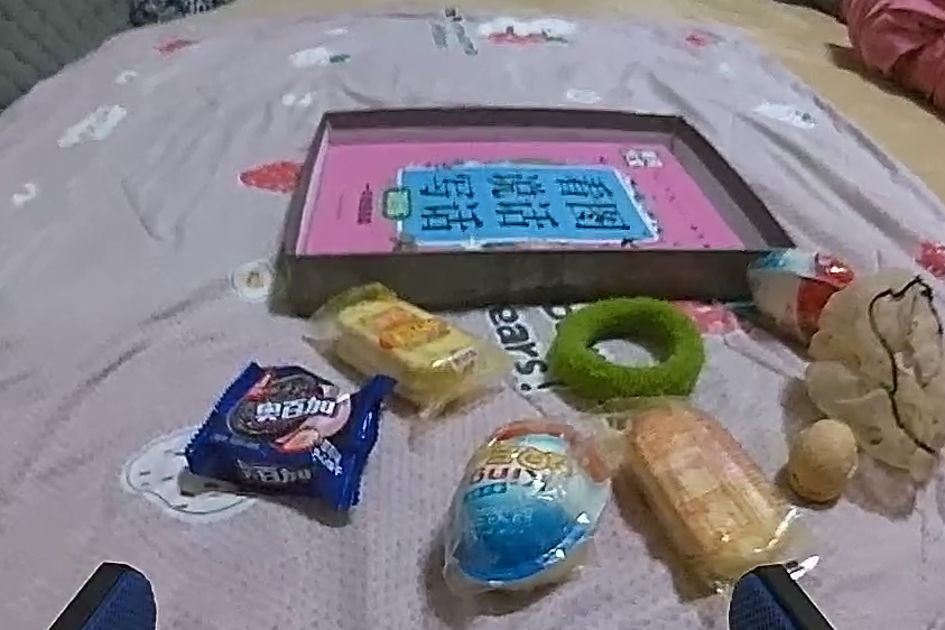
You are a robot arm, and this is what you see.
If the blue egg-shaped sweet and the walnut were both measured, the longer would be the blue egg-shaped sweet.
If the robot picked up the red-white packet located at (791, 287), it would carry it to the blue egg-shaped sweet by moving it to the left in the frame.
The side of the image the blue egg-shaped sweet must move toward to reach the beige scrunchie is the right.
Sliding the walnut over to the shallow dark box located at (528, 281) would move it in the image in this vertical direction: up.
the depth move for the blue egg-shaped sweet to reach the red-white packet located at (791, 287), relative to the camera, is farther
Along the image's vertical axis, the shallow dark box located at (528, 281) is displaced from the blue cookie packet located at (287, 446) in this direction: up.
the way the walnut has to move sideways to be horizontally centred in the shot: left.
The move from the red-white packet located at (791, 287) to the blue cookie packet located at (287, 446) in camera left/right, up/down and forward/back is 25cm left, 7cm down and 8cm back.
